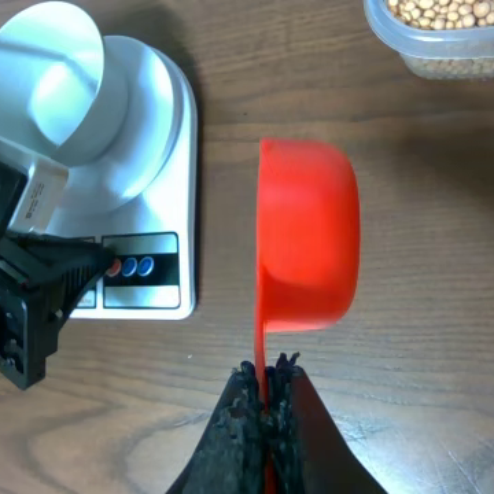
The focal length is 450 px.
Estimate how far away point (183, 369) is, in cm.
32.5
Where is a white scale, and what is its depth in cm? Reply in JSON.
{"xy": [136, 217], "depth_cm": 33.1}
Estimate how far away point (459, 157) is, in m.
0.282
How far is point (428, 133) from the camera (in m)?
0.291
